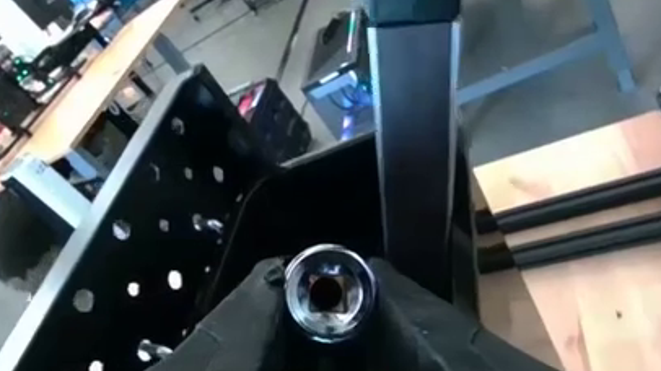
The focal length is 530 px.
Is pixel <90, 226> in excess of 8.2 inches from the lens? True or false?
false
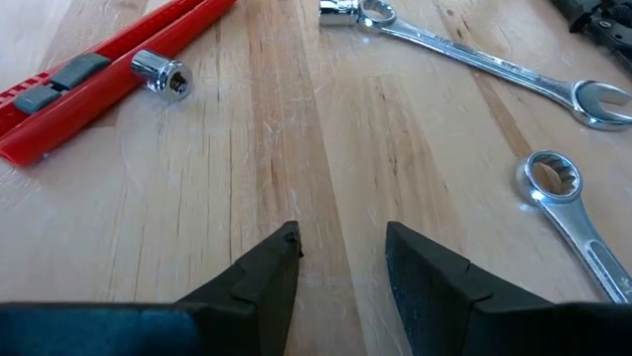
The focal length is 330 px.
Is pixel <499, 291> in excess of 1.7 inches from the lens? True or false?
true
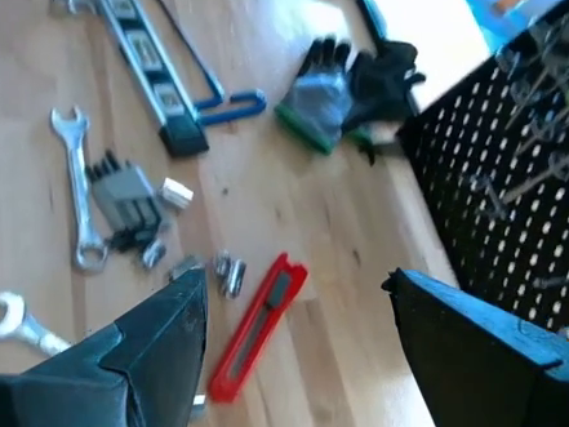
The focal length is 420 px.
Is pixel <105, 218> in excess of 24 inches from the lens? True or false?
false
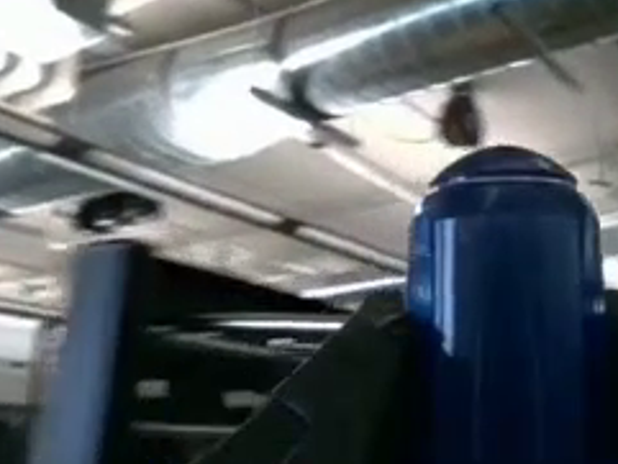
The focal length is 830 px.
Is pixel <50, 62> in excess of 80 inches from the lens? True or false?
true
